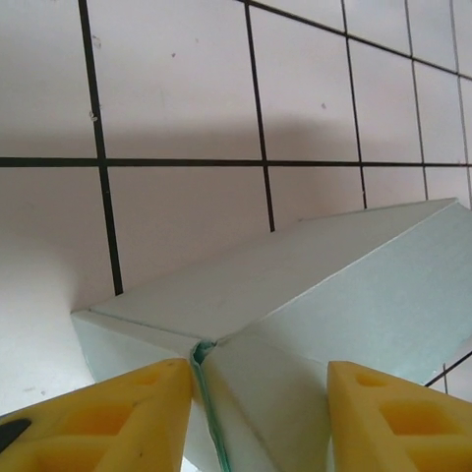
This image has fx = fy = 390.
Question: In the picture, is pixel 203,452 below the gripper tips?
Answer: Yes

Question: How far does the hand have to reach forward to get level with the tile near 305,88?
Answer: 21.6 cm

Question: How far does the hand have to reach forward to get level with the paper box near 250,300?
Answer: 2.7 cm

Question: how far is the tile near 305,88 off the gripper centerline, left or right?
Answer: Right by 3.5 cm

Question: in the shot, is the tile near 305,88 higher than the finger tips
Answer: Yes

